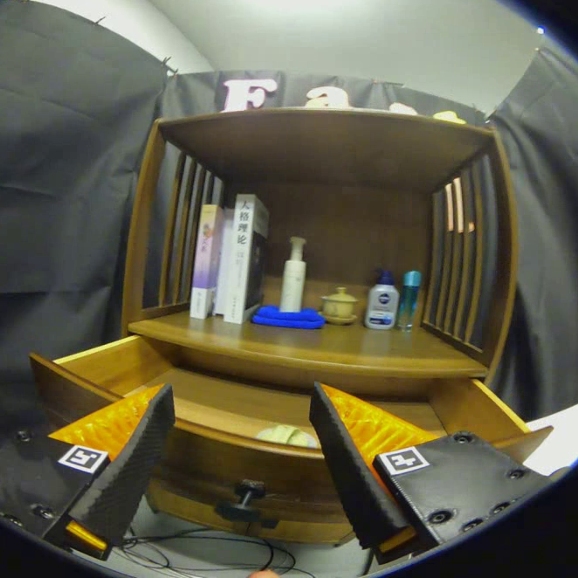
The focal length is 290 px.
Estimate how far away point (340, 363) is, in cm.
32.7
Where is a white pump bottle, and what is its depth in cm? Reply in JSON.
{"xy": [297, 266], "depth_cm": 57.7}
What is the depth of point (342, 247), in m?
0.65
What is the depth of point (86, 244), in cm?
85.4
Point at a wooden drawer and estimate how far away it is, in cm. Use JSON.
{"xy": [227, 409], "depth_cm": 36.6}
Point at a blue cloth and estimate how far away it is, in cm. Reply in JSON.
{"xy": [304, 319], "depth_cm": 51.9}
